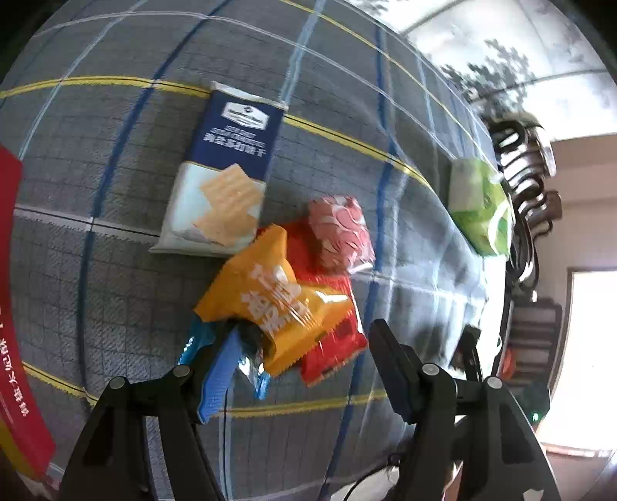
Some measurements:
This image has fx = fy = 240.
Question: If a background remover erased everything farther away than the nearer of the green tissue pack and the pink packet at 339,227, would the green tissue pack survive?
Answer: No.

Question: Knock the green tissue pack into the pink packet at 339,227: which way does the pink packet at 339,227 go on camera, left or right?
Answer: Left.

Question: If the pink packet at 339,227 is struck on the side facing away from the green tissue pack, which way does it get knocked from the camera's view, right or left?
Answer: Right.

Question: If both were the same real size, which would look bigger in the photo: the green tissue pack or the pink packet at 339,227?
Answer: The pink packet.

